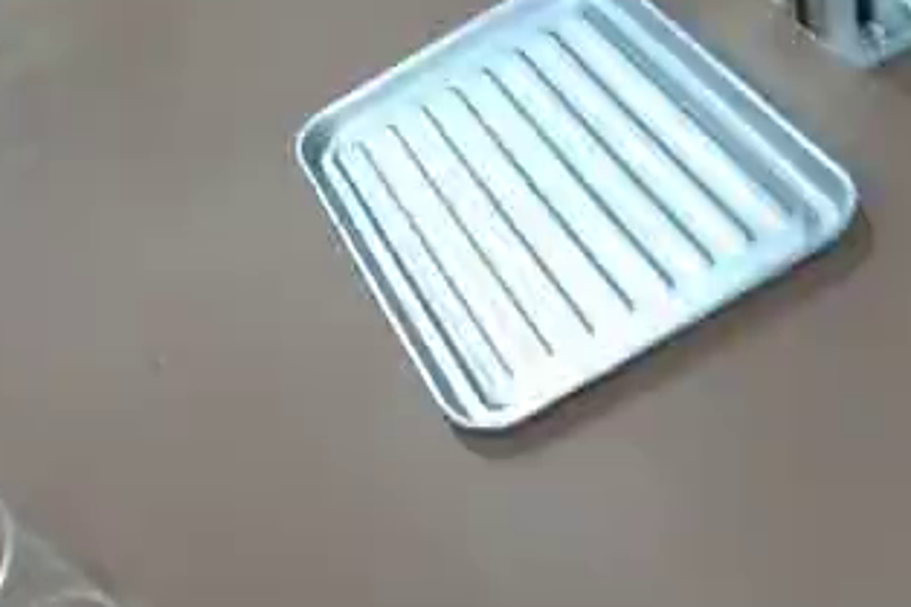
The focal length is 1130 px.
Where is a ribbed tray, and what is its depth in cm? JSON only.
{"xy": [578, 201], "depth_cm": 53.8}
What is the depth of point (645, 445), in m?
0.452
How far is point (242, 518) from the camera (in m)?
0.510
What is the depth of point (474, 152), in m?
0.584
